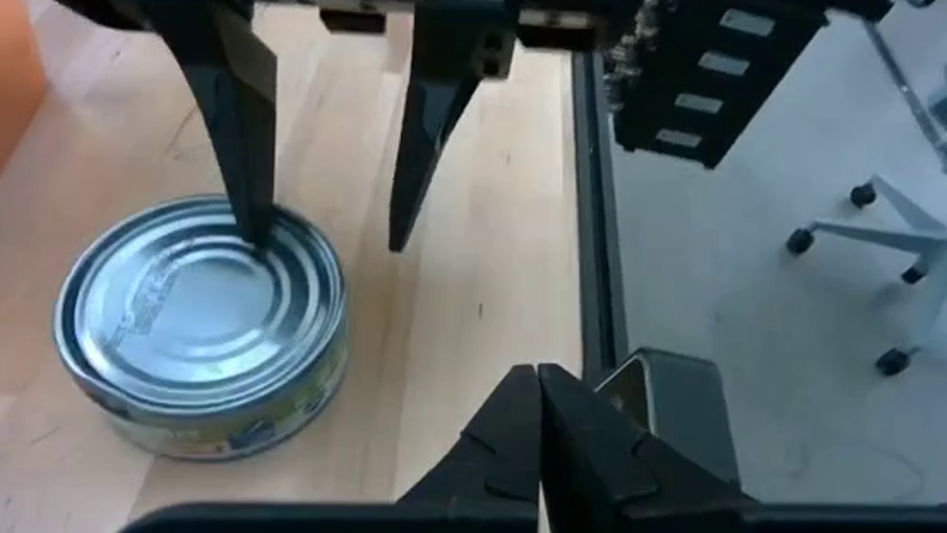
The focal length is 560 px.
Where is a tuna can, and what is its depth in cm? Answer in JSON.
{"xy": [199, 319], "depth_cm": 16.3}
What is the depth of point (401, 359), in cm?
20.8
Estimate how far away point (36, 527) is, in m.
0.15
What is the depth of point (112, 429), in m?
0.17
